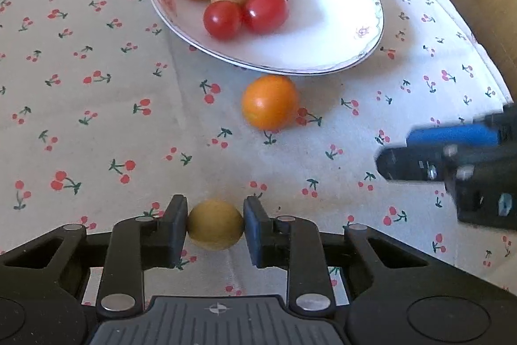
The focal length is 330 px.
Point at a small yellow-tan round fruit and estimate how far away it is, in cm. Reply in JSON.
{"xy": [214, 223], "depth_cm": 13.7}
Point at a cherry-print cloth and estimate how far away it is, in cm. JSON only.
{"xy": [47, 103], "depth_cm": 20.2}
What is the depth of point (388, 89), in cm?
23.5
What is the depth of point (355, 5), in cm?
24.9
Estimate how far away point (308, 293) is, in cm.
6.3
